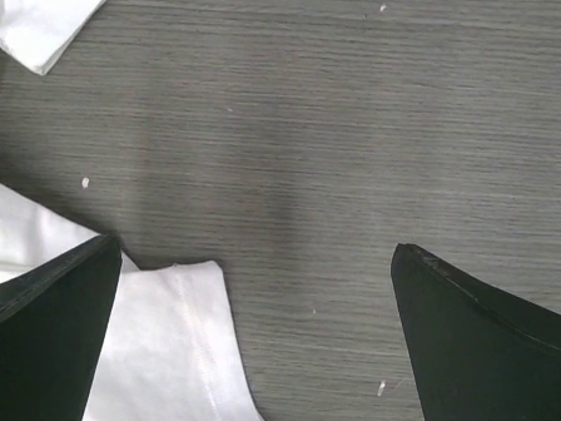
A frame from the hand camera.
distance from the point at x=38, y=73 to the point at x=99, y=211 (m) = 0.08
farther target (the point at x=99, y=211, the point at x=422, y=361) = point at x=99, y=211
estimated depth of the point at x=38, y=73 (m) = 0.24
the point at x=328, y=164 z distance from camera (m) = 0.25
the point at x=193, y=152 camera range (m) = 0.25
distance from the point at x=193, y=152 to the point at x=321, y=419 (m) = 0.15
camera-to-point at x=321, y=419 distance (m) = 0.26
